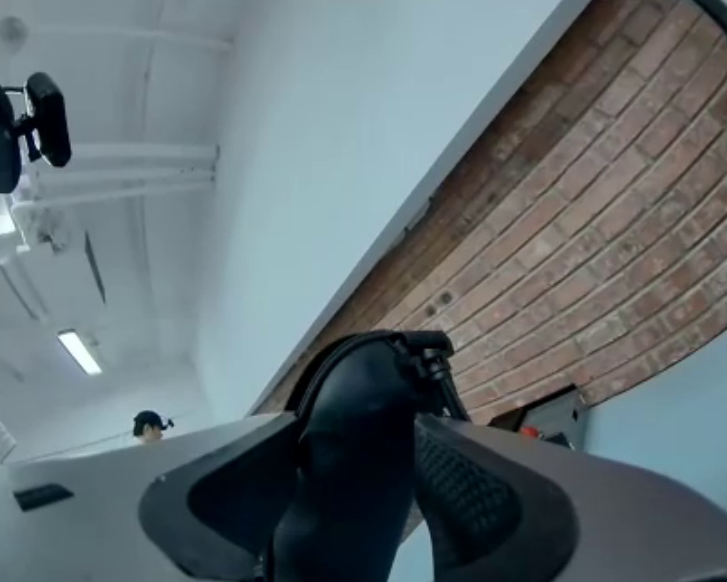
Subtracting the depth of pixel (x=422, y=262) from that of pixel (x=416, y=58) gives -27.5 cm.
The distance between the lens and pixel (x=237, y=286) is 153.4 cm.
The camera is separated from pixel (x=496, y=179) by 59.4 cm.
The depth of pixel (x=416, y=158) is 59.5 cm.
